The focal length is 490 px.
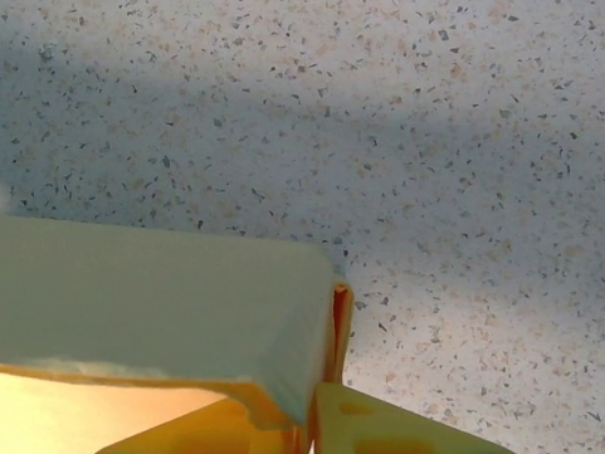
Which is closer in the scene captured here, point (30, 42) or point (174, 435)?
point (174, 435)

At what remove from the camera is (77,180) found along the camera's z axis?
0.203 m

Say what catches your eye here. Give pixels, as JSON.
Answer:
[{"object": "box", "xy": [102, 283]}]

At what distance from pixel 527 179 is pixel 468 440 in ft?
0.487

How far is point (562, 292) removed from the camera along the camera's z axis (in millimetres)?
190

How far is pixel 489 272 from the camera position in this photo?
192 millimetres

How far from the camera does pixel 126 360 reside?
73 millimetres

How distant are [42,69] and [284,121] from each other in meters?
0.108

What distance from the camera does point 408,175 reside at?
196mm

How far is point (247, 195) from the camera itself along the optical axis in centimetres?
19.9

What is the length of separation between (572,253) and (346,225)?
3.46 inches

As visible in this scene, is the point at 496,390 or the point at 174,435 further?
the point at 496,390

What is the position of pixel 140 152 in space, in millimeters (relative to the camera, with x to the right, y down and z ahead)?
(-67, -31, 202)

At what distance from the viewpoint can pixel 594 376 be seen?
0.188 meters

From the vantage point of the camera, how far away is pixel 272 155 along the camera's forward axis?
0.655 feet

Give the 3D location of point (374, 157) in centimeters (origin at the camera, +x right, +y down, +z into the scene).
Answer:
(2.9, -2.8, 19.7)

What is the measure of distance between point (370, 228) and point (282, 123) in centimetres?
5.5
